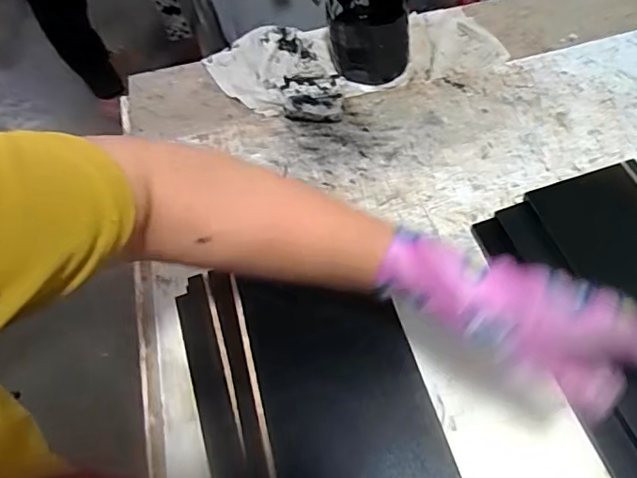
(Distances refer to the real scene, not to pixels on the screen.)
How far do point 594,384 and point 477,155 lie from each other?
1.164 feet

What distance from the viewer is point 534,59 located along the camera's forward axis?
0.68 metres

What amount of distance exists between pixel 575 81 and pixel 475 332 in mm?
485

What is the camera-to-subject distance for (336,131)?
0.65 m

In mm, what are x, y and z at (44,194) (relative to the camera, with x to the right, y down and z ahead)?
(-122, -21, 268)

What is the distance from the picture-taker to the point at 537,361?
30.4 cm

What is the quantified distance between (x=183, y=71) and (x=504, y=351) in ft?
2.06

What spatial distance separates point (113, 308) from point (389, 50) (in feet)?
4.01

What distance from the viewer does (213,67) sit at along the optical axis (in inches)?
30.22

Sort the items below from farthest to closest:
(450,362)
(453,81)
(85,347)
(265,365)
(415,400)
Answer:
(85,347)
(453,81)
(450,362)
(265,365)
(415,400)

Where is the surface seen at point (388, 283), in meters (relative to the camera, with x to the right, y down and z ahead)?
(0.046, 0.027, 0.330)

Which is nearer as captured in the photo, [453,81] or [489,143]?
[489,143]

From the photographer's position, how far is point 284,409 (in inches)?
15.44

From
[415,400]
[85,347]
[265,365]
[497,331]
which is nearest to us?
[497,331]

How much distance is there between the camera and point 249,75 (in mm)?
738

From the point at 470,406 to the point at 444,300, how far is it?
16.9 centimetres

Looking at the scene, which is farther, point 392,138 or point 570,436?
point 392,138

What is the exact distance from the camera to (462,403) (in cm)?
44.2

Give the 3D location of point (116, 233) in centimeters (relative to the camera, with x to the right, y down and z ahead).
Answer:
(-10.2, -0.4, 30.1)

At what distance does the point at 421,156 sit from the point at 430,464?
36.0cm

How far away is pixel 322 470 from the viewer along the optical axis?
1.198 feet

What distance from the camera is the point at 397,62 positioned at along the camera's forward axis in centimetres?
66.9

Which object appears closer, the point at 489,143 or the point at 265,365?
the point at 265,365
